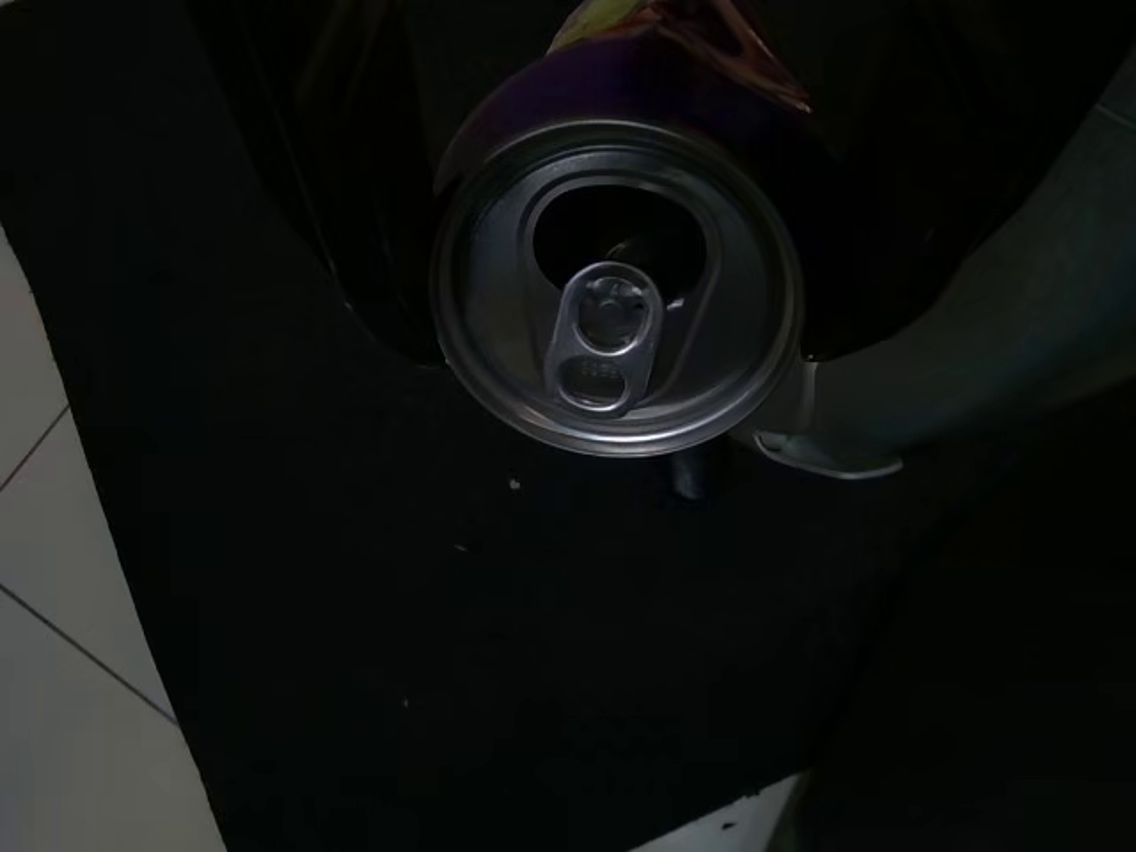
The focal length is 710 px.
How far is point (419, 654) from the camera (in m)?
0.601
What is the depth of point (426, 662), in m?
0.601
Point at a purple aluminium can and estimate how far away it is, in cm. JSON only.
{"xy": [616, 291], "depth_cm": 8.0}
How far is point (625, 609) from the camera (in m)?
0.606
